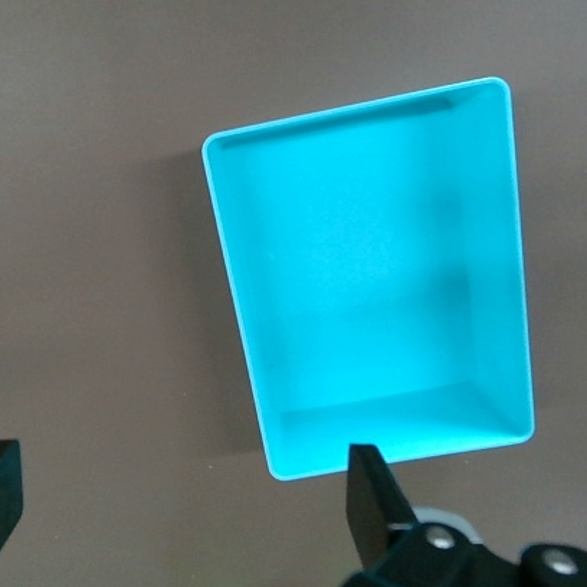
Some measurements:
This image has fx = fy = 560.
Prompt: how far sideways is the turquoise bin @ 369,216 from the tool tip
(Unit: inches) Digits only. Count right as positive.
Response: 6.1

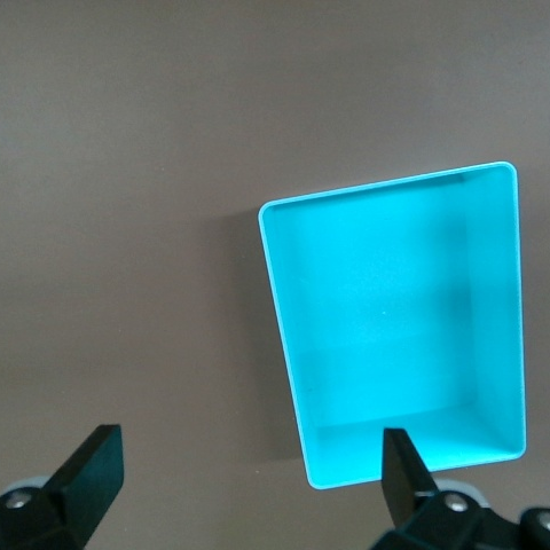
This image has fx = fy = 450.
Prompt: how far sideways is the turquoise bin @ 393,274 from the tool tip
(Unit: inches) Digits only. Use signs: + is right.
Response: 5.6

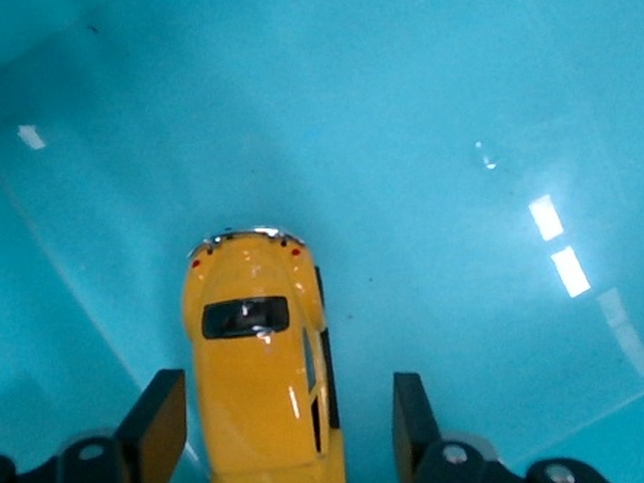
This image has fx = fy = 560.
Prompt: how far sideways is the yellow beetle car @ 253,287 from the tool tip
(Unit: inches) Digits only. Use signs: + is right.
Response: -0.5

